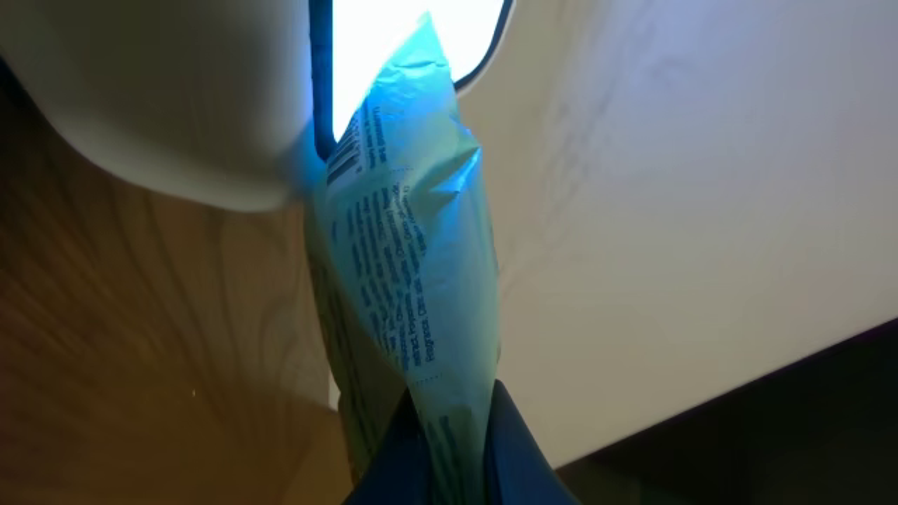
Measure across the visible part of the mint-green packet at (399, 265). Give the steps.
Actual size ≈ 3.7 cm
Endpoints: (313, 278), (492, 253)
Apparent size = √((492 − 313)² + (278 − 253)²) = 181 px
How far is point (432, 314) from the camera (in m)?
0.08
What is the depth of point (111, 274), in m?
0.16
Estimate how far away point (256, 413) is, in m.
0.42
